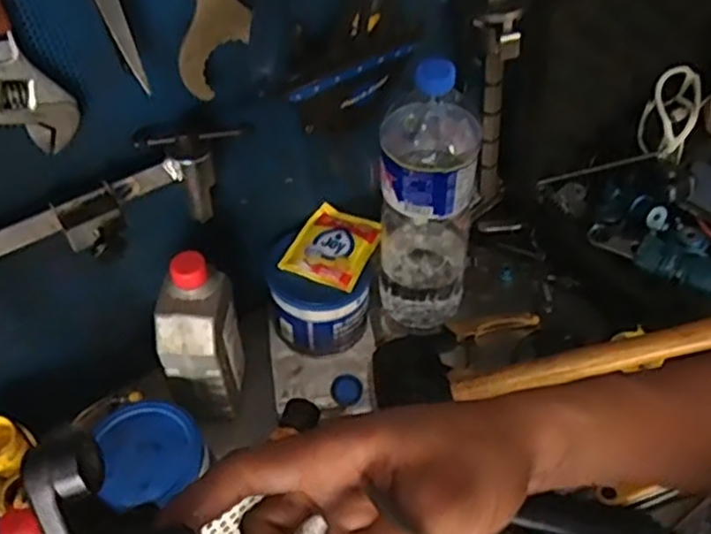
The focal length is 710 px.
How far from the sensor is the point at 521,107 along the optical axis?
2.400ft

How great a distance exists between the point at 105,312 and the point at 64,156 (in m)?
0.17

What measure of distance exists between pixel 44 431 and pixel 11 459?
0.210 ft

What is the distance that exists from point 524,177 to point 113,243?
471 mm

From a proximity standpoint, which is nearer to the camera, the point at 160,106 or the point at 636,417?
the point at 636,417

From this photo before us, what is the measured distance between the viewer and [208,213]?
633 millimetres

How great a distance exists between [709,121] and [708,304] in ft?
0.77

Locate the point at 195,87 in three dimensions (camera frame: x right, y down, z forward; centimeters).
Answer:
(-12.3, -13.9, 54.5)

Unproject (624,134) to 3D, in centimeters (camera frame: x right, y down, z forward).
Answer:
(31.8, -15.6, 83.6)

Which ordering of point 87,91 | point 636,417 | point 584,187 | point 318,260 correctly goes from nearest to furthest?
point 636,417 → point 87,91 → point 318,260 → point 584,187

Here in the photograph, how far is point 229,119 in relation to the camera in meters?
0.57

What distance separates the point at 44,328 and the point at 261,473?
403 millimetres

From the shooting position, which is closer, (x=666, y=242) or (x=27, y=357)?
(x=27, y=357)

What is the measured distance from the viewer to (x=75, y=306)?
62.0 centimetres

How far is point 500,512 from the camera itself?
28.7cm

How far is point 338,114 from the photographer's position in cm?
65.5

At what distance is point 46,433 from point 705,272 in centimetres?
65.4

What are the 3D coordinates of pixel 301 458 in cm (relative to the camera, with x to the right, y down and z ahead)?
(-2.2, 7.9, 29.1)

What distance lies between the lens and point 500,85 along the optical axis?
27.76 inches

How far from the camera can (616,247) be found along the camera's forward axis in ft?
2.40

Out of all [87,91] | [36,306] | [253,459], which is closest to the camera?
[253,459]

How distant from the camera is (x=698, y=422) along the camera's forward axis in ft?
1.16
